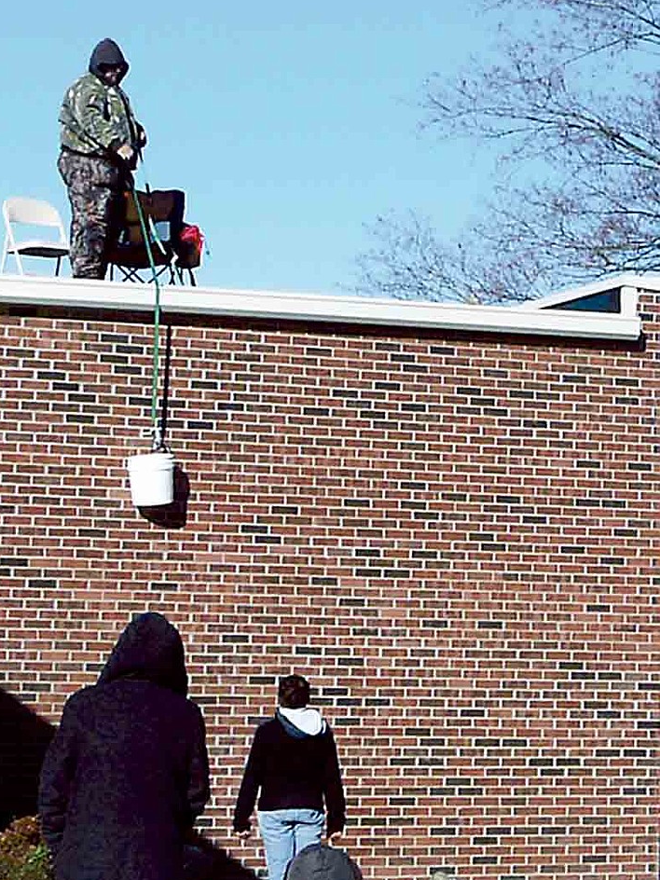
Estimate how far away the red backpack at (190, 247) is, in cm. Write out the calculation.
Edges: (193, 224), (187, 269)
True size ~ 37.3 cm
Size in pixels = sqrt((193 - 187)**2 + (269 - 224)**2) = 45 px
Focal length ~ 2040 px
Distance = focal length * true size / size in pixels = 2040 * 37.3 / 45 = 1690.9 cm
